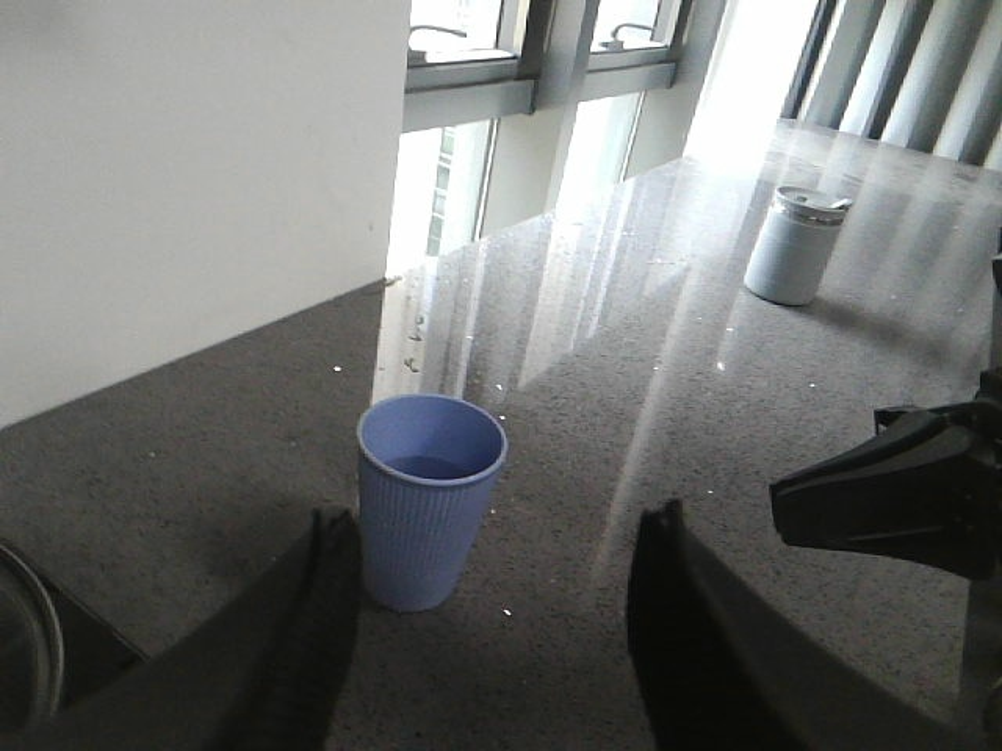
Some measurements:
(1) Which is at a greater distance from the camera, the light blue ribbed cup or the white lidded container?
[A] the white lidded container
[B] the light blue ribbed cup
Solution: [A]
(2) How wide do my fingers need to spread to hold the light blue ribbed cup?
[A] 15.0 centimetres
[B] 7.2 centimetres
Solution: [B]
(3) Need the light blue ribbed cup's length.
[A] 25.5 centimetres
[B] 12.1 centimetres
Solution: [B]
